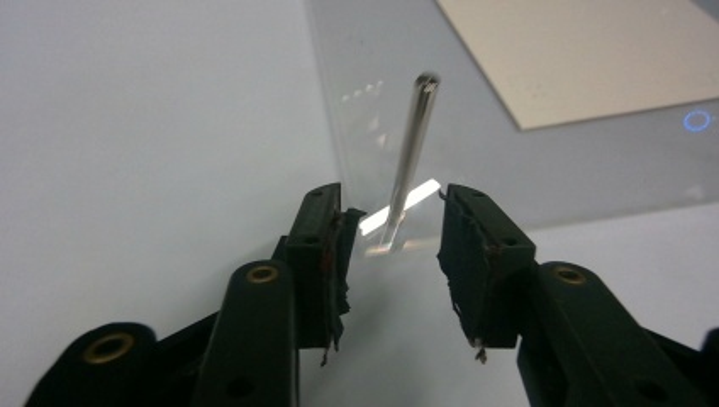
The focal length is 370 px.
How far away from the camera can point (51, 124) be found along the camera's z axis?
0.168 metres

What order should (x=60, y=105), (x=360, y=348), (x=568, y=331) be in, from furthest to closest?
(x=60, y=105) → (x=360, y=348) → (x=568, y=331)

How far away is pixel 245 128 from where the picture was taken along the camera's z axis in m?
0.173

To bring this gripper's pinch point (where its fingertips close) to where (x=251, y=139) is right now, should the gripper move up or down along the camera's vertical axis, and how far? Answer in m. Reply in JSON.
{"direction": "up", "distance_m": 0.031}

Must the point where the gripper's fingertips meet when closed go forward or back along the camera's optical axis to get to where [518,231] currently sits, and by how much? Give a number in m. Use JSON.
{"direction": "back", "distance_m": 0.033}

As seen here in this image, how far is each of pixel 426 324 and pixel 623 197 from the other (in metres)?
0.112

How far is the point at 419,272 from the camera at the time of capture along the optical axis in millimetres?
140

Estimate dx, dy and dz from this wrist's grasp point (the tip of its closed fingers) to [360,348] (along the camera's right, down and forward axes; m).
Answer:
(-0.010, 0.047, 0.012)

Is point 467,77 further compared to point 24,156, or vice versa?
point 467,77

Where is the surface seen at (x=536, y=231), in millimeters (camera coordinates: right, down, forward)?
(73, 11, 152)

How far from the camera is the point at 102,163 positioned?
0.516ft

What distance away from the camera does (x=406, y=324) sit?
5.07 inches

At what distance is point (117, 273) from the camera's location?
0.132m

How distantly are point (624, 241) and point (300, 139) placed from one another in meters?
0.146

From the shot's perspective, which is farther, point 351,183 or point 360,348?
point 351,183

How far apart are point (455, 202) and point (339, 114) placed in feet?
0.335

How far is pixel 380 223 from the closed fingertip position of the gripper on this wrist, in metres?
0.039

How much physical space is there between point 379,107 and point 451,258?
11.0 cm

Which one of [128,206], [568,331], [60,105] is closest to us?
[568,331]

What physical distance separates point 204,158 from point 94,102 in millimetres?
68

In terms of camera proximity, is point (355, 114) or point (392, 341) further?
point (355, 114)

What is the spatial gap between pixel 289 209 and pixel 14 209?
0.107 meters

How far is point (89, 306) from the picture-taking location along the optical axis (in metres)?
0.125

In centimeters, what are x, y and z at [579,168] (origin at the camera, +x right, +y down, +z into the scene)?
(10.3, -1.7, 17.2)

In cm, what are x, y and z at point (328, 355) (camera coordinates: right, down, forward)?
(-1.0, 5.0, 12.2)

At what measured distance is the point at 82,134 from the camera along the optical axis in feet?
0.543

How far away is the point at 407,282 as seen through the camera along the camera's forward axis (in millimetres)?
137
